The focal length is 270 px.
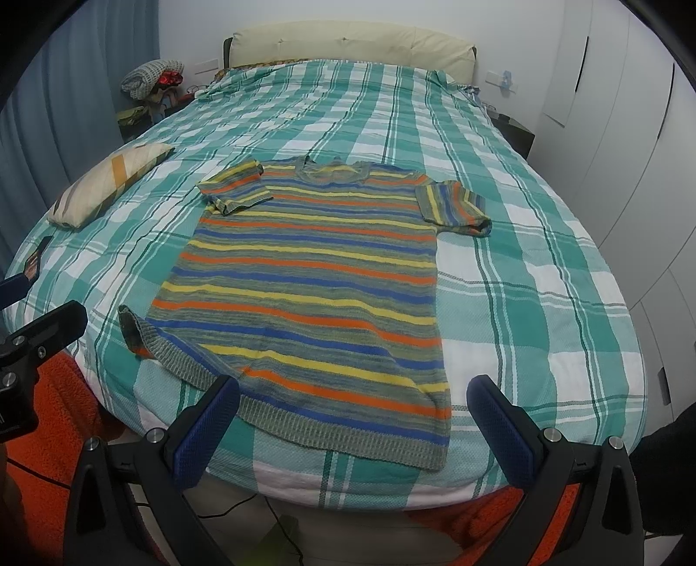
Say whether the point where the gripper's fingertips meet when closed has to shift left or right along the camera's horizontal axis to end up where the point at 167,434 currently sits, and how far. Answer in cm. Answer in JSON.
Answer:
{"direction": "left", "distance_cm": 6.4}

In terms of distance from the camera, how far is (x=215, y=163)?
1.730 feet

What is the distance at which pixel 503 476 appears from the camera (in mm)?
220

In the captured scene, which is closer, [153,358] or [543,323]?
[153,358]

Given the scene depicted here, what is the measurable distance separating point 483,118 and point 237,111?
1.246 metres

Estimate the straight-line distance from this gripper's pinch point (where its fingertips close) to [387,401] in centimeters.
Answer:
13.6

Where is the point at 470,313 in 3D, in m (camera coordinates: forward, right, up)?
(0.312, 0.148, -0.018)

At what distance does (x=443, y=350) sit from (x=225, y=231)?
352mm

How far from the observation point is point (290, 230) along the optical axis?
1.244 ft

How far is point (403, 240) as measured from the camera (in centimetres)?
37.7

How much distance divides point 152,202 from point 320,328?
0.490 metres

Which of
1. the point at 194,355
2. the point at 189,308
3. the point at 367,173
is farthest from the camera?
the point at 367,173

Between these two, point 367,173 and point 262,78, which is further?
point 262,78

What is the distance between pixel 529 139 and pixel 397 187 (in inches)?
62.50

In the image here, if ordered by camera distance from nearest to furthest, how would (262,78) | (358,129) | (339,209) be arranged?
1. (339,209)
2. (358,129)
3. (262,78)

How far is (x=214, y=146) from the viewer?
60.8 centimetres

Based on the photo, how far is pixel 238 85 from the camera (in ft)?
3.643

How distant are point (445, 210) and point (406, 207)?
2.75 inches

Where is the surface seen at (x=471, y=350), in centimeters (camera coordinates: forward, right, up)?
(28.1, 13.7, -5.8)

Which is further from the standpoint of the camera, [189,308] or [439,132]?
[439,132]

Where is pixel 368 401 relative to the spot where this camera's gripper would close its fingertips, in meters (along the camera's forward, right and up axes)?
(0.116, 0.015, -0.062)

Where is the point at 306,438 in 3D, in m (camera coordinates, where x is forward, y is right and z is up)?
(0.230, -0.043, -0.133)

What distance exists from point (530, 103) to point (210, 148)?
7.028ft

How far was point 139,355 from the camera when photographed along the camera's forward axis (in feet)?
0.841

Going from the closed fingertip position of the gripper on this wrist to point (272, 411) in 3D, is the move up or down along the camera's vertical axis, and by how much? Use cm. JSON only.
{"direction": "down", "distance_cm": 7.2}

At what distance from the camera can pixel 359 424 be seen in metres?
0.237

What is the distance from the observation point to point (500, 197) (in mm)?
493
